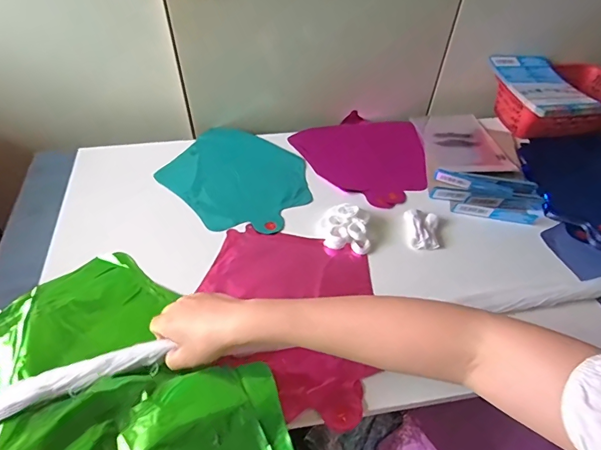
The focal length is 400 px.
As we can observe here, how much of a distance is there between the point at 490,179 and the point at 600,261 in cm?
18.9

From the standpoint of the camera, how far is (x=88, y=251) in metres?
0.54

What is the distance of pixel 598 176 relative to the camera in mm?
825

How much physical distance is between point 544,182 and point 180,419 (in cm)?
94.5

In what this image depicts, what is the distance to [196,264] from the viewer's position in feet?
1.74

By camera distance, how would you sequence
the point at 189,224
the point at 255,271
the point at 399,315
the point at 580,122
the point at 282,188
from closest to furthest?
1. the point at 399,315
2. the point at 255,271
3. the point at 189,224
4. the point at 282,188
5. the point at 580,122

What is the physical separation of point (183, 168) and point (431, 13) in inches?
20.47

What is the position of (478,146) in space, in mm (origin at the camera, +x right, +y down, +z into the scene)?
(321, -142, 731)

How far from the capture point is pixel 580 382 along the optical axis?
0.25m

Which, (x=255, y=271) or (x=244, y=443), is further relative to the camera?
(x=255, y=271)

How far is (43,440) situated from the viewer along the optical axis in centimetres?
32.3

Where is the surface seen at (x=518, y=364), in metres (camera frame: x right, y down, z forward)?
(0.160, 0.103, 0.291)

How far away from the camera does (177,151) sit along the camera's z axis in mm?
682

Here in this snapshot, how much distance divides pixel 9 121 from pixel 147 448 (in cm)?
70.7

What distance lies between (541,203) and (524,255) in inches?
4.44

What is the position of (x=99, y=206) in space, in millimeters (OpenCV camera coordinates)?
(-300, -28, 605)

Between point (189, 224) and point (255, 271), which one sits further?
point (189, 224)

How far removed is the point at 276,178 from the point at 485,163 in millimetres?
364

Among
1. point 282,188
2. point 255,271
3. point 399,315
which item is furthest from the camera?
point 282,188

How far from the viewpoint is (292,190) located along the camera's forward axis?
0.63 m

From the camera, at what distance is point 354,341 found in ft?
1.11

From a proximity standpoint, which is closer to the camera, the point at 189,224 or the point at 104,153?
the point at 189,224

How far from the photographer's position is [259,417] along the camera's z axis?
0.35m
